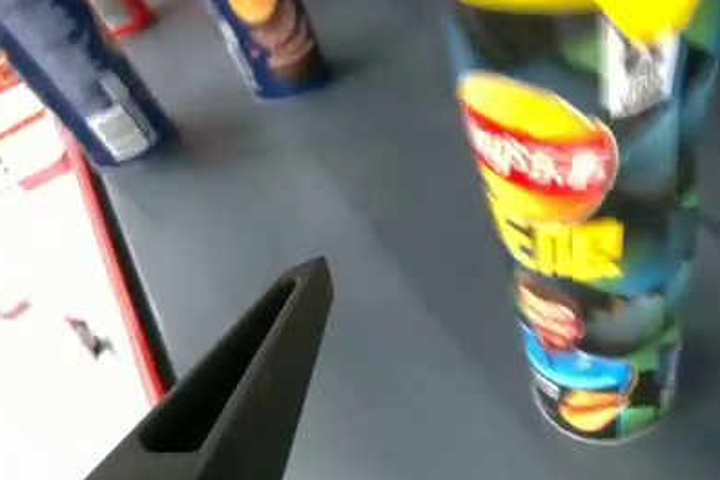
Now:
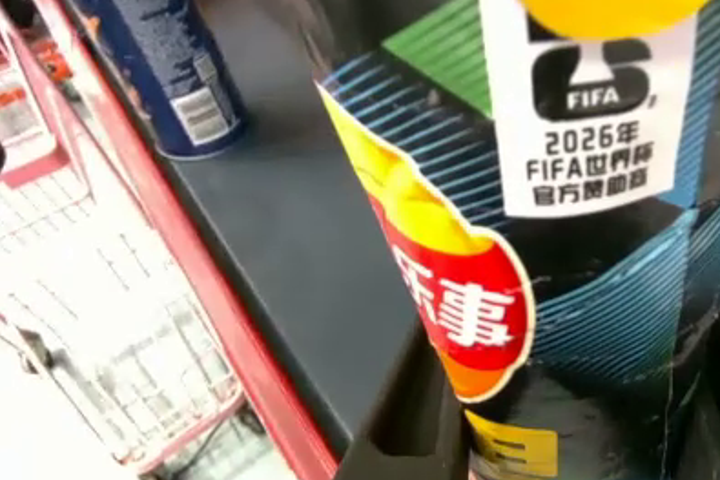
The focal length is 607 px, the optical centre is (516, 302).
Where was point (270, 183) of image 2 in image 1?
[180, 191]
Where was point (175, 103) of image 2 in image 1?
[95, 122]
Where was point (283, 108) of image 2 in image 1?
[206, 119]
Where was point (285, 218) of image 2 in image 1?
[185, 223]
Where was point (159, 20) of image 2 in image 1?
[60, 52]
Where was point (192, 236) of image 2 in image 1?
[105, 242]
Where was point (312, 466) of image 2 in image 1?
hidden
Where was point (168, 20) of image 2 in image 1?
[69, 51]
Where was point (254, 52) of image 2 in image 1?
[196, 64]
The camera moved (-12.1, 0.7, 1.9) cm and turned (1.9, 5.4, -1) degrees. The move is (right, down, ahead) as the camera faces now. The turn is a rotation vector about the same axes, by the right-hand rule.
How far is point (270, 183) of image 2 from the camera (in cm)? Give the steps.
Match in image 1: (180, 191)
Lens distortion: small
Without the rotation = (180, 191) rotated by (-1.9, -5.4, 1) degrees = (105, 199)
Parallax in x = 105 - 270 = -165 px
Pixels from centre = 105 - 516 = -411 px
Depth = (focal length * move right - pixels from centre * move ahead) / parallax = (607 * (-12.1) - (-411) * 1.9) / (-165) = (-7344.7 - (-780.9)) / (-165) = -6563.8 / (-165) = 39.8 cm
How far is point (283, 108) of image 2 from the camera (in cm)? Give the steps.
Match in image 1: (206, 119)
Lens distortion: small
Without the rotation = (206, 119) rotated by (-1.9, -5.4, 1) degrees = (137, 125)
Parallax in x = 137 - 283 = -146 px
Pixels from centre = 137 - 516 = -379 px
Depth = (focal length * move right - pixels from centre * move ahead) / parallax = (607 * (-12.1) - (-379) * 1.9) / (-146) = (-7344.7 - (-720.1)) / (-146) = -6624.6 / (-146) = 45.4 cm
